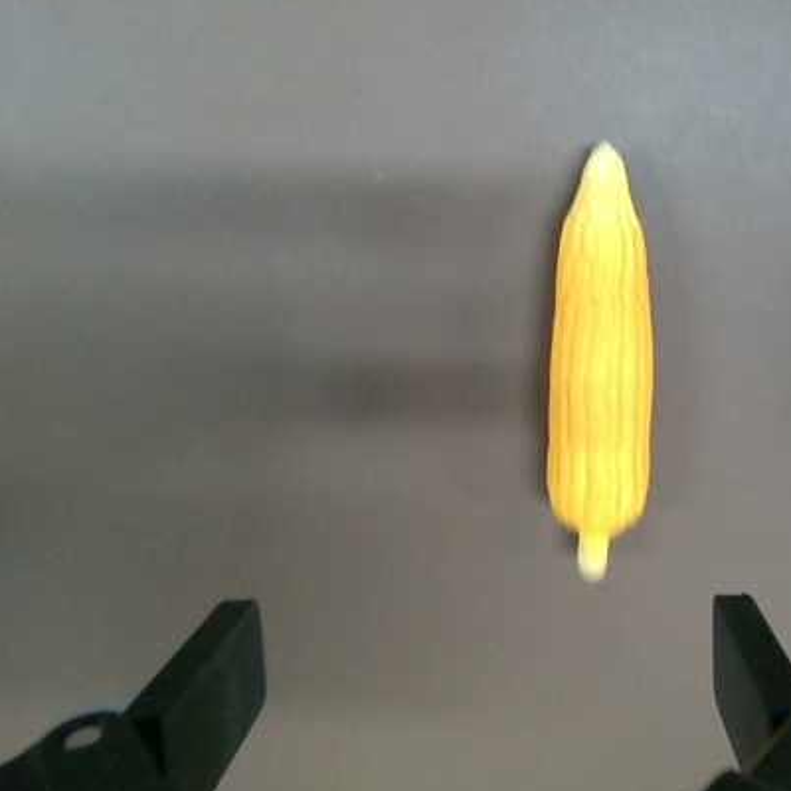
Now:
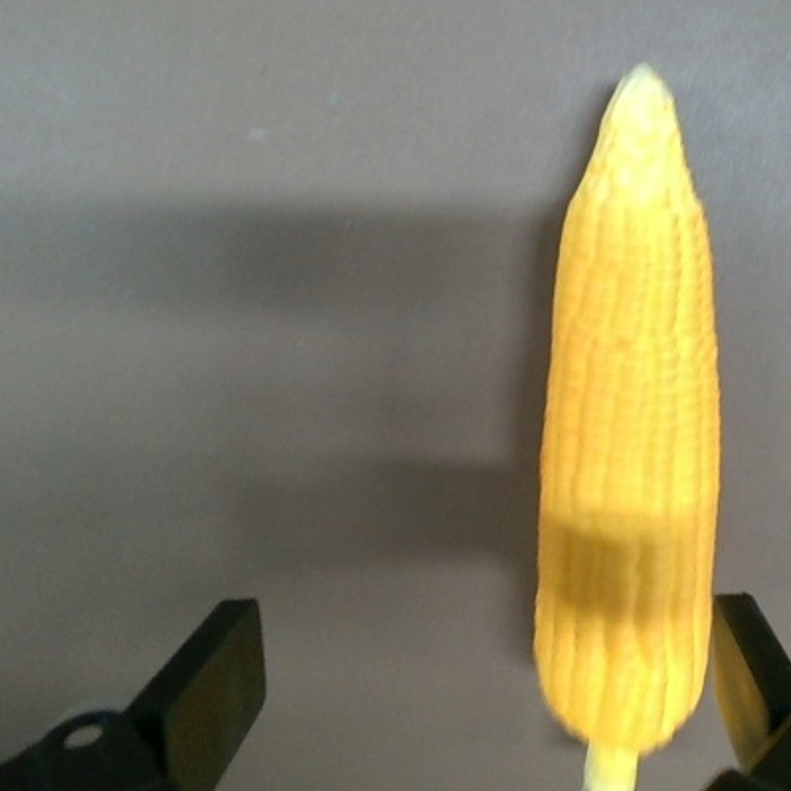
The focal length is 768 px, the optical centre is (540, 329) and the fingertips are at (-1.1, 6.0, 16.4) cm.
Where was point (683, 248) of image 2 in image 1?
[628, 249]
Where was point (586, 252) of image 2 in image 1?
[573, 251]
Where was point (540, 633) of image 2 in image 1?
[550, 467]
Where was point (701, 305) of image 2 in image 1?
[639, 282]
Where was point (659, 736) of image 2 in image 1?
[618, 524]
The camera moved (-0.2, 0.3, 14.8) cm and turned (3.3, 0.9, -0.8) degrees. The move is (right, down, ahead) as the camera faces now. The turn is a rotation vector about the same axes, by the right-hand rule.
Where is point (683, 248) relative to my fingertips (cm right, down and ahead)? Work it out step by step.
Same point in image 1: (628, 249)
Lens distortion: small
Corrected for the turn = (628, 249) rotated by (-3.3, -0.9, 0.8) degrees = (616, 295)
Parallax in x = 616 - 683 = -67 px
Pixels from centre = 616 - 540 = 76 px
Depth = (focal length · move right - pixels from centre · move ahead) / parallax = (768 · (-0.2) - 76 · 14.8) / (-67) = (-153.6 - 1124.8) / (-67) = -1278.4 / (-67) = 19.1 cm
Right of the camera = (x - centre x) · depth / focal length = (683 - 540) · 19.1 / 768 = 3.6 cm
Down from the camera = (y - centre y) · depth / focal length = (248 - 329) · 19.1 / 768 = -2.0 cm
From the fingertips = (right, down, depth) - fingertips = (3.6, -2.0, 19.1) - (-1.1, 6.0, 16.4) = (4.7, -8.0, 2.7) cm
Between the fingers? no
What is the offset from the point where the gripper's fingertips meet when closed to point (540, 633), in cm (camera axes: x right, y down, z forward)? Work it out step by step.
Same point in image 1: (550, 467)
Lens distortion: small
Corrected for the turn = (550, 467) rotated by (-3.3, -0.9, 0.8) degrees = (536, 513)
Parallax in y = 513 - 633 = -120 px
Pixels from centre = 513 - 329 = 184 px
Depth = (focal length · move down - pixels from centre · move ahead) / parallax = (768 · 0.3 - 184 · 14.8) / (-120) = (230.4 - 2723.2) / (-120) = -2492.8 / (-120) = 20.8 cm
Right of the camera = (x - centre x) · depth / focal length = (540 - 540) · 20.8 / 768 = 0.0 cm
Down from the camera = (y - centre y) · depth / focal length = (633 - 329) · 20.8 / 768 = 8.2 cm
From the fingertips = (right, down, depth) - fingertips = (0.0, 8.2, 20.8) - (-1.1, 6.0, 16.4) = (1.1, 2.2, 4.4) cm
Between the fingers? no
